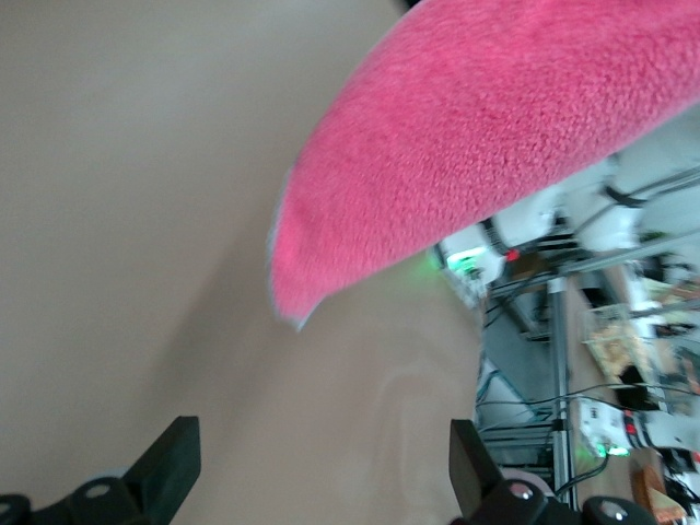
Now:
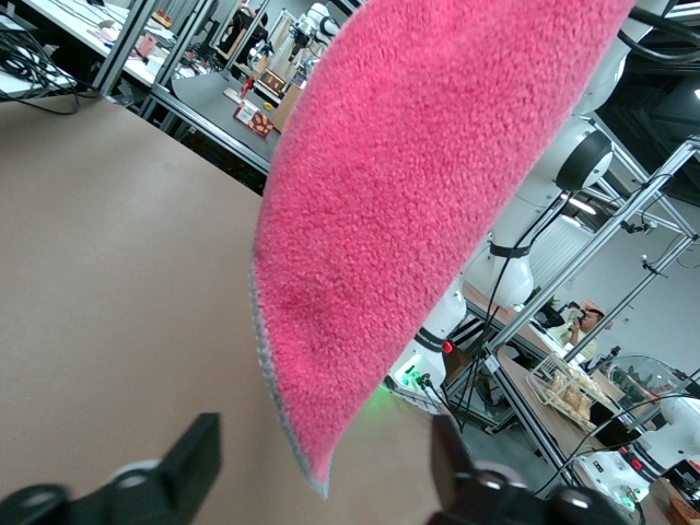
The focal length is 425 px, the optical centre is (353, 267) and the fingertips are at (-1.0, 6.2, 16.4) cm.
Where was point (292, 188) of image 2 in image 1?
[333, 128]
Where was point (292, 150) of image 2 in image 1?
[348, 93]
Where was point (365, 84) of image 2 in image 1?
[428, 60]
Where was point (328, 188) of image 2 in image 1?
[356, 142]
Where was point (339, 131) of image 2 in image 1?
[387, 95]
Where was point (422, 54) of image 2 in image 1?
[489, 52]
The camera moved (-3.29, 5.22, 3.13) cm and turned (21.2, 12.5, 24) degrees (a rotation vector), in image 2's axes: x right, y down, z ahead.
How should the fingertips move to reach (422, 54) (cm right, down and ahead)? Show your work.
Same point in image 1: (489, 52)
Lens distortion: small
Corrected for the turn = (489, 52) rotated by (-21.2, -12.5, -24) degrees = (329, 212)
Disparity in y = 212 − 54 = 158 px
Pixels from centre = 212 − 267 = -55 px
Depth = (focal length × move down − pixels from centre × move ahead) / disparity = (425 × 5.22 − (-55) × 3.13) / 158 = (2218.5 − (-172.15)) / 158 = 2390.65 / 158 = 15.1 cm
Right of the camera = (x − centre x) × depth / focal length = (422 − 353) × 15.1 / 425 = 2.5 cm
Down from the camera = (y − centre y) × depth / focal length = (54 − 267) × 15.1 / 425 = -7.6 cm
Offset = (right, down, depth) − fingertips = (2.5, -7.6, 15.1) − (-1.0, 6.2, 16.4) = (3.5, -13.8, -1.3) cm
Would the fingertips close on that exact spot? no
